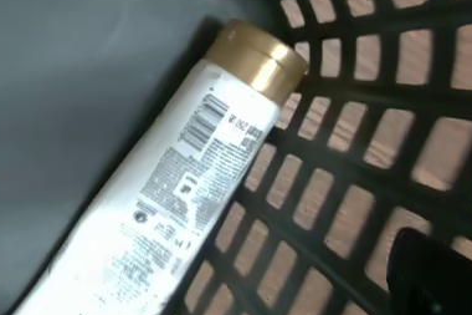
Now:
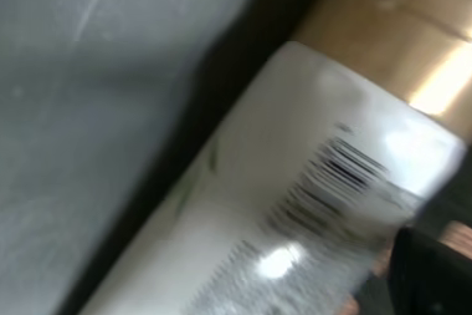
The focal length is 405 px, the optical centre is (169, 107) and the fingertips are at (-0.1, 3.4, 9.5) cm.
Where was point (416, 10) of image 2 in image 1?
[247, 43]
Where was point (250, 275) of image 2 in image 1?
[173, 167]
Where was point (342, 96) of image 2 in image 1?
[213, 75]
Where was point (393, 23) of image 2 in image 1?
[237, 47]
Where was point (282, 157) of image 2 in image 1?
[188, 105]
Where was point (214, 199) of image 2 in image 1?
[159, 128]
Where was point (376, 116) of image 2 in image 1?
[229, 86]
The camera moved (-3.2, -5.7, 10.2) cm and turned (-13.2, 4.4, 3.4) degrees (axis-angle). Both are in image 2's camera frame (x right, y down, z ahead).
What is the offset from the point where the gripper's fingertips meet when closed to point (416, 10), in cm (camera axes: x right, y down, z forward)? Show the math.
Match in image 1: (247, 43)
Lens distortion: small
Without the rotation = (247, 43) rotated by (13.2, -4.4, -3.4) degrees = (212, -61)
Shift in x = 212 - 416 = -204 px
Pixels from centre = 212 - 169 = 43 px
Depth = (focal length · move right - pixels from centre · move ahead) / shift = (405 · (-3.2) - 43 · 10.2) / (-204) = (-1296 - 438.6) / (-204) = -1734.6 / (-204) = 8.5 cm
Right of the camera = (x - centre x) · depth / focal length = (416 - 169) · 8.5 / 405 = 5.2 cm
Down from the camera = (y - centre y) · depth / focal length = (10 - 107) · 8.5 / 405 = -2.0 cm
Offset = (right, down, depth) - fingertips = (5.2, -2.0, 8.5) - (-0.1, 3.4, 9.5) = (5.3, -5.4, -1.0) cm
Between the fingers? no
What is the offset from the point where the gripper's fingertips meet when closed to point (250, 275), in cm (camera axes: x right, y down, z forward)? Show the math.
Match in image 1: (173, 167)
Lens distortion: small
Without the rotation = (173, 167) rotated by (13.2, -4.4, -3.4) degrees = (143, 74)
Shift in y = 74 - 275 = -201 px
Pixels from centre = 74 - 107 = -33 px
Depth = (focal length · move down - pixels from centre · move ahead) / shift = (405 · (-5.7) - (-33) · 10.2) / (-201) = (-2308.5 - (-336.6)) / (-201) = -1971.9 / (-201) = 9.8 cm
Right of the camera = (x - centre x) · depth / focal length = (250 - 169) · 9.8 / 405 = 2.0 cm
Down from the camera = (y - centre y) · depth / focal length = (275 - 107) · 9.8 / 405 = 4.1 cm
Offset = (right, down, depth) - fingertips = (2.0, 4.1, 9.8) - (-0.1, 3.4, 9.5) = (2.1, 0.7, 0.3) cm
Between the fingers? maybe
